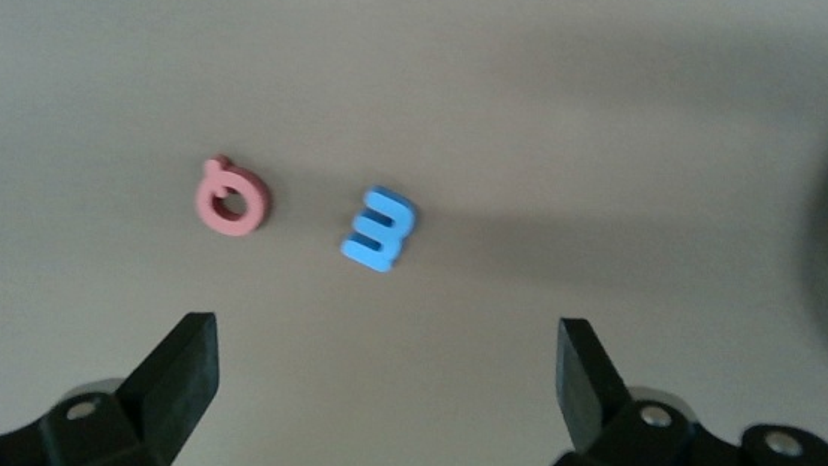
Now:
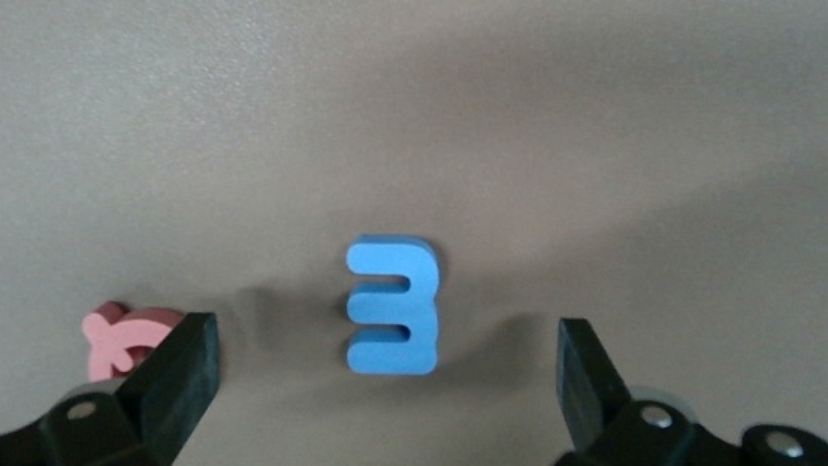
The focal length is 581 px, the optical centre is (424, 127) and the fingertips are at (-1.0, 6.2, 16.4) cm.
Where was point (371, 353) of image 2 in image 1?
[357, 249]
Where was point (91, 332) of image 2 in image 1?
[209, 169]
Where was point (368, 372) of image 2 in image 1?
[351, 258]
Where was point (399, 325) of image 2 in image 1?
[377, 242]
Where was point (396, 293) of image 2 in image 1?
[383, 225]
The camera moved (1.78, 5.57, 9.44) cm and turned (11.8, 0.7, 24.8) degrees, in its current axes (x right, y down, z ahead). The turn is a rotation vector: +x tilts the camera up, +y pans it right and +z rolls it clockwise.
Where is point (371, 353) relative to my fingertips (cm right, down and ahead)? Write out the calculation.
Match in image 1: (357, 249)
Lens distortion: small
Corrected for the turn = (357, 249) rotated by (-11.8, -0.7, -24.8) degrees = (433, 398)
Parallax in x = 433 − 371 = 62 px
Pixels from centre = 433 − 424 = 9 px
Depth = (focal length × move right − pixels from centre × move ahead) / parallax = (581 × 1.78 − 9 × 9.44) / 62 = (1034.18 − 84.96) / 62 = 949.22 / 62 = 15.3 cm
Right of the camera = (x − centre x) × depth / focal length = (371 − 424) × 15.3 / 581 = -1.4 cm
Down from the camera = (y − centre y) × depth / focal length = (353 − 127) × 15.3 / 581 = 6.0 cm
Offset = (right, down, depth) − fingertips = (-1.4, 6.0, 15.3) − (-1.0, 6.2, 16.4) = (-0.4, -0.2, -1.1) cm
If I closed now, would that point be between the fingertips? yes
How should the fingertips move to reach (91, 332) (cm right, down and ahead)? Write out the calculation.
Match in image 1: (209, 169)
Lens distortion: small
Corrected for the turn = (209, 169) rotated by (-11.8, -0.7, -24.8) degrees = (256, 384)
Parallax in x = 256 − 91 = 165 px
Pixels from centre = 256 − 424 = -168 px
Depth = (focal length × move right − pixels from centre × move ahead) / parallax = (581 × 1.78 − (-168) × 9.44) / 165 = (1034.18 − (-1585.92)) / 165 = 2620.1 / 165 = 15.9 cm
Right of the camera = (x − centre x) × depth / focal length = (91 − 424) × 15.9 / 581 = -9.1 cm
Down from the camera = (y − centre y) × depth / focal length = (332 − 127) × 15.9 / 581 = 5.6 cm
Offset = (right, down, depth) − fingertips = (-9.1, 5.6, 15.9) − (-1.0, 6.2, 16.4) = (-8.1, -0.6, -0.5) cm
If I closed now, would that point be between the fingertips? no
